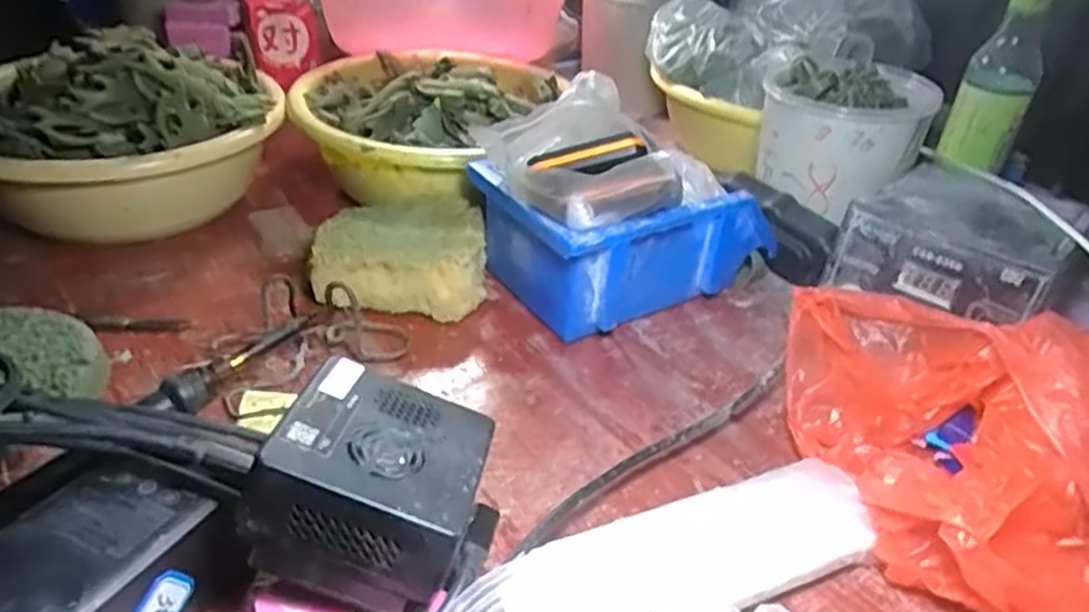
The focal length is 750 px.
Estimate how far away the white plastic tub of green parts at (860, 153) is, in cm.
53.3
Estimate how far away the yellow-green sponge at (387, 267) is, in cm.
49.2
